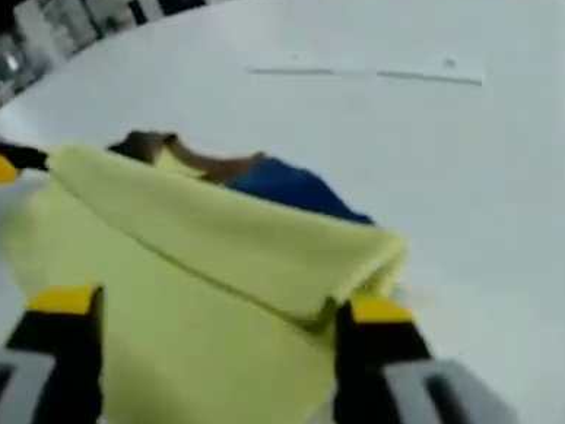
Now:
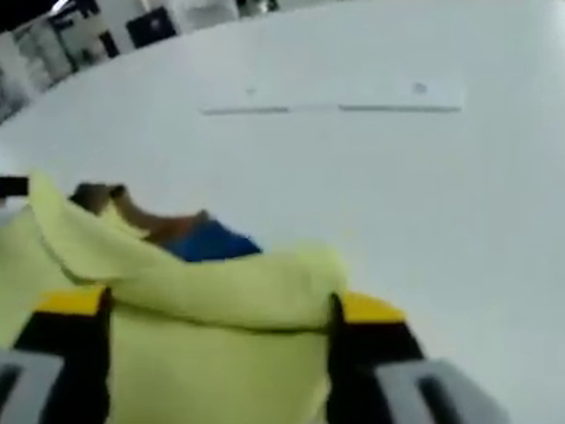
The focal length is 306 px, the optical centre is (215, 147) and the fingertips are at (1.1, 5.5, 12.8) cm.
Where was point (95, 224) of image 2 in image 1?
[145, 173]
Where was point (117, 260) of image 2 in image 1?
[167, 209]
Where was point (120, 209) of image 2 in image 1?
[175, 154]
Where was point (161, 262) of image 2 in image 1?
[216, 209]
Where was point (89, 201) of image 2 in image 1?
[142, 148]
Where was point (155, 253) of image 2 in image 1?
[213, 196]
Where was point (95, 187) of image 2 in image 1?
[147, 135]
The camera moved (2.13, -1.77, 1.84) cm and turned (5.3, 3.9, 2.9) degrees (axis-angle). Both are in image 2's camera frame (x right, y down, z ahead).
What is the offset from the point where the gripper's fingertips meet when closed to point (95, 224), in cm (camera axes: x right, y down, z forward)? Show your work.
In image 1: (145, 173)
Lens distortion: too large to triangulate
Depth ≈ 22.3 cm
Right of the camera ≈ -9.4 cm
Down from the camera ≈ 6.0 cm
From the fingertips = (right, down, depth) - fingertips = (-9.4, 6.0, 22.3) - (1.1, 5.5, 12.8) = (-10.5, 0.5, 9.5) cm
Is that point where the fingertips would close? no
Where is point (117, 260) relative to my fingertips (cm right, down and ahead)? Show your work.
In image 1: (167, 209)
Lens distortion: too large to triangulate
Depth ≈ 19.0 cm
Right of the camera ≈ -6.6 cm
Down from the camera ≈ 7.7 cm
From the fingertips = (right, down, depth) - fingertips = (-6.6, 7.7, 19.0) - (1.1, 5.5, 12.8) = (-7.7, 2.2, 6.2) cm
Is that point where the fingertips would close? no
